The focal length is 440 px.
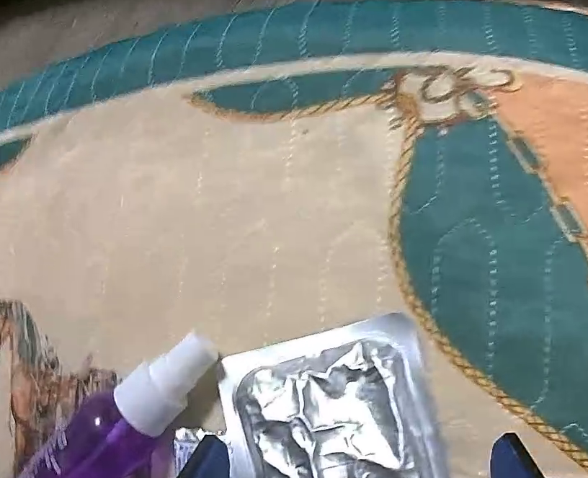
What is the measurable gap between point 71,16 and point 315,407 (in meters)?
0.88

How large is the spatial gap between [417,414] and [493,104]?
11.5cm

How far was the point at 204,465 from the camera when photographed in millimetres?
98

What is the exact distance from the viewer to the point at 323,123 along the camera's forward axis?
16.9 cm

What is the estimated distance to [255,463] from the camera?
129mm

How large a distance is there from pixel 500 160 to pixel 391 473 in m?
0.11

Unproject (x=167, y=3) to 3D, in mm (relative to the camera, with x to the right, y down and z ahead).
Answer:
(-209, -382, 618)

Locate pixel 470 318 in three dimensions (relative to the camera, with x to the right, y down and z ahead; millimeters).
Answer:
(55, 24, 130)

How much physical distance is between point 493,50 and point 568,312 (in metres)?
0.11

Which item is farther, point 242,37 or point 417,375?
point 242,37

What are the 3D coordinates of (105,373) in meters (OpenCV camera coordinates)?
(-0.080, 0.051, 0.166)

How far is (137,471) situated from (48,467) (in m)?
0.04

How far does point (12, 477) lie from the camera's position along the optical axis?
0.17 meters

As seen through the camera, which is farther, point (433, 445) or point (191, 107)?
point (191, 107)

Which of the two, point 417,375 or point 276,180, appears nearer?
point 417,375

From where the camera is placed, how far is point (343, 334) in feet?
0.46

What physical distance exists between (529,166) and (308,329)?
97 mm

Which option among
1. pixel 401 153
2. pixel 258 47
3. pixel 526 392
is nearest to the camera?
pixel 526 392

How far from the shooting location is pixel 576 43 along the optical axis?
6.01 inches

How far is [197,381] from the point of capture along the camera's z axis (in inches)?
5.52

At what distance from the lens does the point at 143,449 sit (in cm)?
13.4

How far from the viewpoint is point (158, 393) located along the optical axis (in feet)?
0.44

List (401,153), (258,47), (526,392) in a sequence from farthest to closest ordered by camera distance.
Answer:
(258,47) > (401,153) > (526,392)
